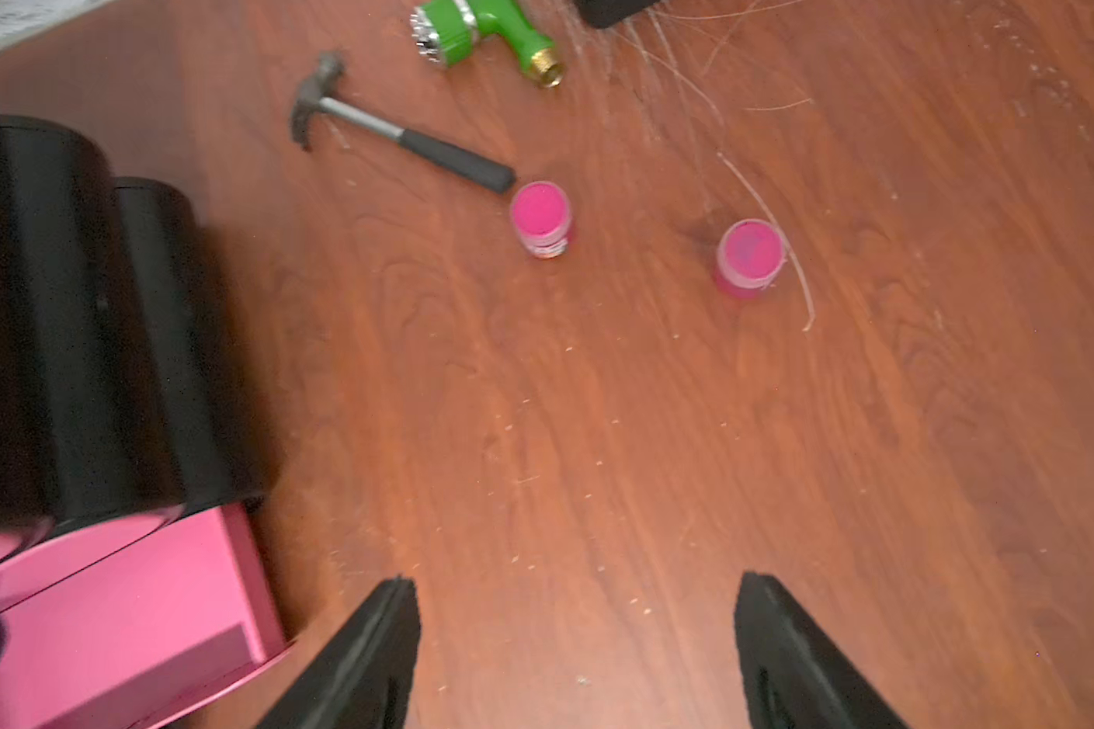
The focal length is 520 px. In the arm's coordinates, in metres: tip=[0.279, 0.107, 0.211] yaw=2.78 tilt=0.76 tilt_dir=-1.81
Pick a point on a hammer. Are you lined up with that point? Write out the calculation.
Hammer: pixel (392, 130)
Spot straight below the gripper: (631, 527)
Gap right in the image ≈ -0.160 m
Gap up in the image ≈ 0.236 m
Image right, in the arm's axes = (cos(yaw), sin(yaw)) = (cos(2.78), sin(2.78)) = (-0.935, 0.354)
Image up, in the arm's axes = (-sin(yaw), cos(yaw)) = (-0.354, -0.935)
Move = gap right × image right + gap up × image up = -0.160 × (-0.935, 0.354) + 0.236 × (-0.354, -0.935) = (0.066, -0.277) m
Target = tip + move = (0.279, 0.107) + (0.066, -0.277) = (0.345, -0.170) m
Length of the move = √(0.066² + (-0.277)²) = 0.285 m
Lined up (within 0.02 m)? 0.285 ≥ 0.02, so no
